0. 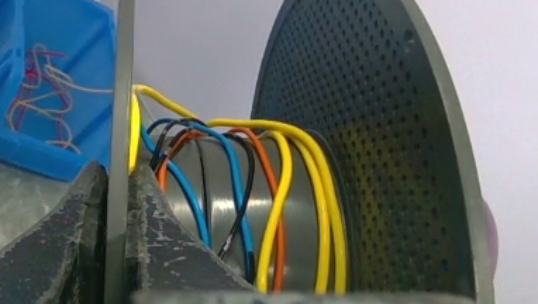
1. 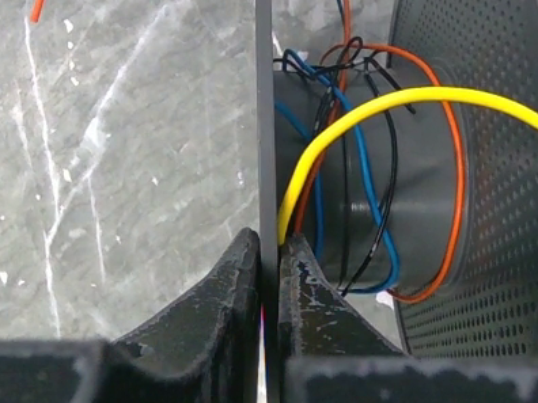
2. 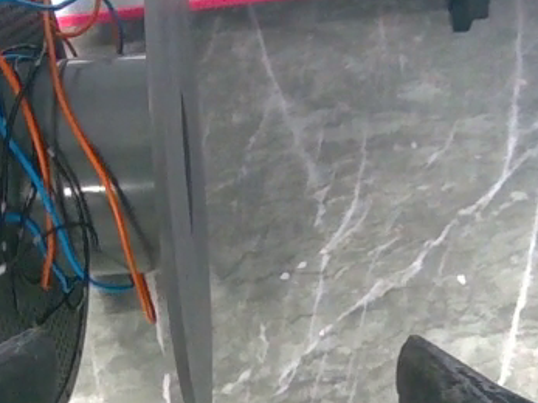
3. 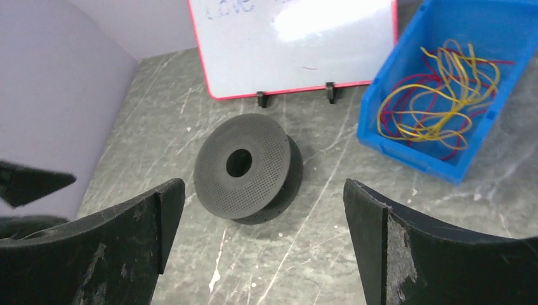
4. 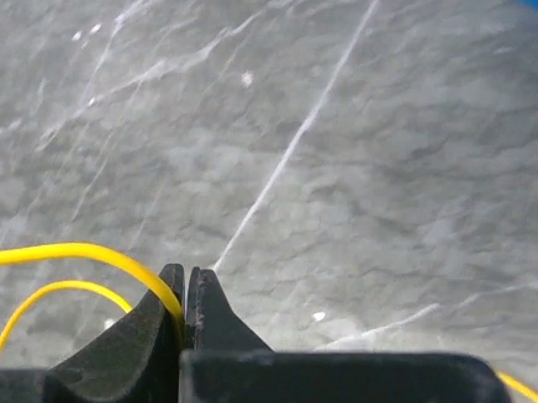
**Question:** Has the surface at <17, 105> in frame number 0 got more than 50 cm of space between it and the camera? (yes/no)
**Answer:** yes

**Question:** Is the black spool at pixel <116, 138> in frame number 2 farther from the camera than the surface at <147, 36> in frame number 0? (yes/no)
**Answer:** no

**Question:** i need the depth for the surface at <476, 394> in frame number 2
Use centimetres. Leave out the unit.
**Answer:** 10.2

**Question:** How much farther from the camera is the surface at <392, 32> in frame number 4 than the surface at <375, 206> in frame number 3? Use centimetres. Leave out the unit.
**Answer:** 12.8

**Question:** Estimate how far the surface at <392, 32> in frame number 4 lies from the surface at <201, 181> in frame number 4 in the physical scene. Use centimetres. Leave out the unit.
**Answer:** 10.2

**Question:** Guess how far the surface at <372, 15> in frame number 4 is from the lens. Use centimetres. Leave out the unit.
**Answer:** 23.2

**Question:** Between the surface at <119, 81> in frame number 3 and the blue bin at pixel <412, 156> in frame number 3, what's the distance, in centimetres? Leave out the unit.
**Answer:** 88.9

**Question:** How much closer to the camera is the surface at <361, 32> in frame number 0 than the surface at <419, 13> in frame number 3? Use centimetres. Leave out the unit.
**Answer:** 22.2

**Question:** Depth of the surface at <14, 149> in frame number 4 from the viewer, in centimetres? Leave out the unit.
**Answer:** 26.5

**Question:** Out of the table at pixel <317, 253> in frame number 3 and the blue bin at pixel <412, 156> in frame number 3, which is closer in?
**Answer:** blue bin

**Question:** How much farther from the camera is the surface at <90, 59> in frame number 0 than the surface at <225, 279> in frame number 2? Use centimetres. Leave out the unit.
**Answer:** 41.6

